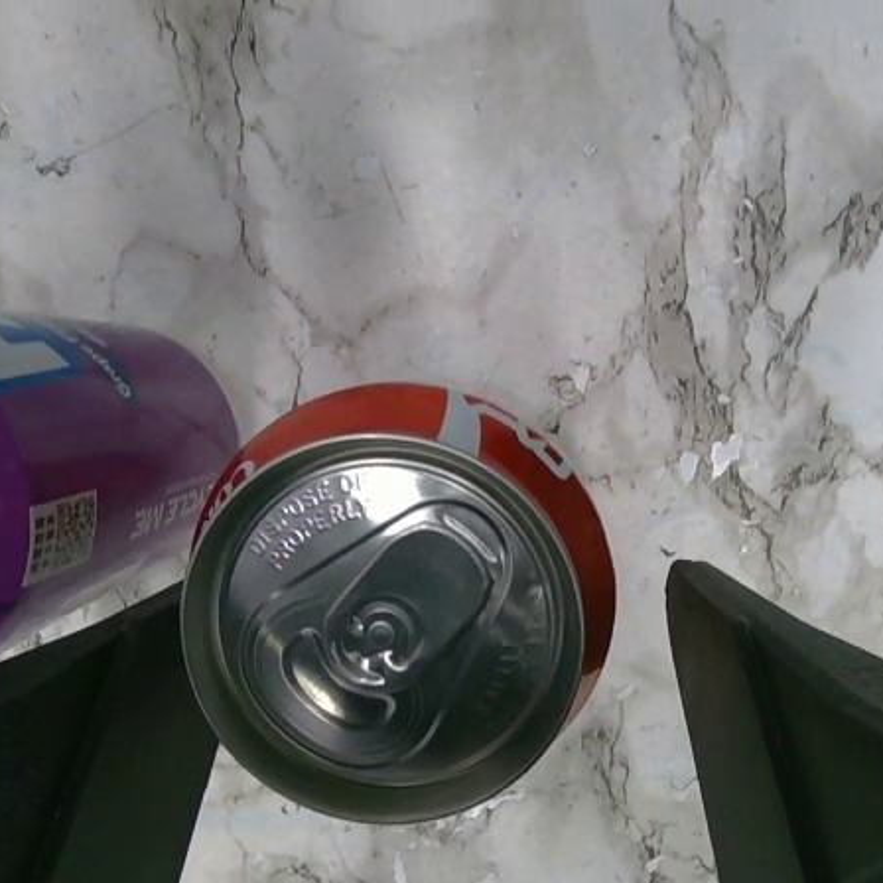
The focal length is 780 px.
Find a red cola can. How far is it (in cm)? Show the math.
Pixel: (397, 610)
Opposite edges: (346, 816), (452, 392)
Apparent span = sqrt((452 - 346)**2 + (816 - 392)**2) = 437 px
Actual span ~ 6.3 cm
Depth = focal length * actual span / apparent span = 780 * 6.3 / 437 = 11.2 cm
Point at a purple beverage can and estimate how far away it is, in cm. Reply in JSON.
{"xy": [42, 458], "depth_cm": 12.3}
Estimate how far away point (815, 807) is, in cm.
8.2
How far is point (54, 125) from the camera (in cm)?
20.4
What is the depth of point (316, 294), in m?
0.21
